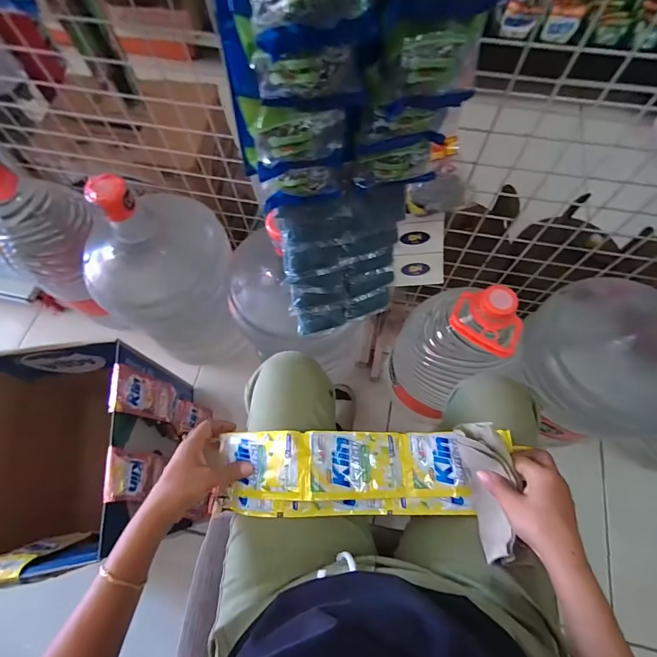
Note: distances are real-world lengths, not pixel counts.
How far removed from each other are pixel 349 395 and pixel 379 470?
1.457 ft

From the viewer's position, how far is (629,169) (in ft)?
1.574

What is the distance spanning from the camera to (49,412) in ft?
2.511

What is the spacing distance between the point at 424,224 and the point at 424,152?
25.0cm

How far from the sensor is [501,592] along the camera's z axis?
394 millimetres

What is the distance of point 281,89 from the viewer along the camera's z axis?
0.883ft

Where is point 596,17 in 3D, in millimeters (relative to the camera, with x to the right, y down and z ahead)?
(850, -989, 1153)

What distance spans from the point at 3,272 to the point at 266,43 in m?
1.090

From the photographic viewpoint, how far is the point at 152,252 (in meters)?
0.661

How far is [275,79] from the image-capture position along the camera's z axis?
25.9 cm

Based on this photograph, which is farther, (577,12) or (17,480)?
(577,12)

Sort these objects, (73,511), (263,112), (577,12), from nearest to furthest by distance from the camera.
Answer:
(263,112)
(73,511)
(577,12)

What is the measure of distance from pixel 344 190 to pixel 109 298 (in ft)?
1.723

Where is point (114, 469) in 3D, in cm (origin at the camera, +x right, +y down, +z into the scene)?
(-32.6, 21.4, 55.2)

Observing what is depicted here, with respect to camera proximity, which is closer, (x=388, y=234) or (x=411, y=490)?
(x=411, y=490)

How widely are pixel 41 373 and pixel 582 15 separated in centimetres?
181.4

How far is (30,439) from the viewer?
728mm

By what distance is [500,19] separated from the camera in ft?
3.837

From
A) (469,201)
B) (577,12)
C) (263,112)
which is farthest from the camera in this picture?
(577,12)

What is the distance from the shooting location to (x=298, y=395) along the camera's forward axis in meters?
0.464

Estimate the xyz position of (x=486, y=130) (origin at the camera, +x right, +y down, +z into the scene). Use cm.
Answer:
(20.2, -25.3, 46.5)

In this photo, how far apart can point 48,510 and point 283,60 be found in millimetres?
977

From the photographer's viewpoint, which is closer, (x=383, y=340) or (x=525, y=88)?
(x=525, y=88)
